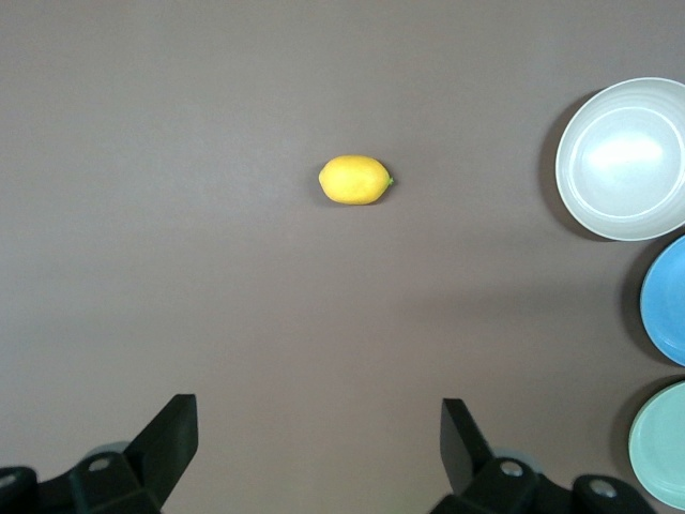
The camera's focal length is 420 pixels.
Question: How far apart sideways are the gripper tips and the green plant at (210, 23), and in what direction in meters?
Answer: No green plant in this image.

Question: Need to know: does aligning with the yellow lemon at (355, 180) require a leftward move of the jaws?
Answer: No.

